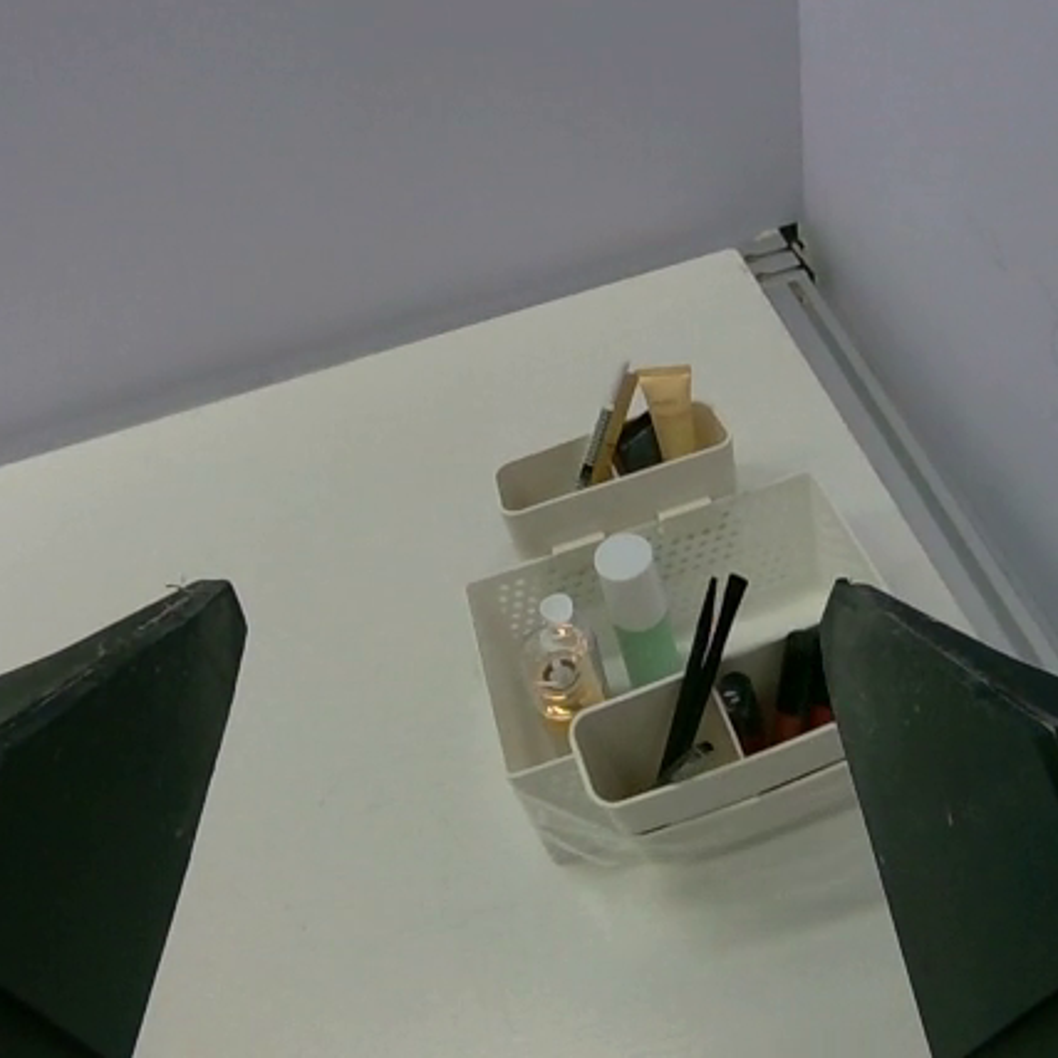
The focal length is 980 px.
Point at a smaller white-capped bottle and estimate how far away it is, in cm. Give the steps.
Position in the image: (563, 655)
Edge pixels: (529, 671), (596, 652)
Apparent span = sqrt((596 - 529)^2 + (671 - 652)^2) = 70 px
Real span: about 3.4 cm
Distance = focal length * real span / apparent span = 980 * 3.4 / 70 = 47.6 cm
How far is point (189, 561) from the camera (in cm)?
72.6
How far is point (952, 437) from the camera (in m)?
0.656
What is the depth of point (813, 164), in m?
0.796
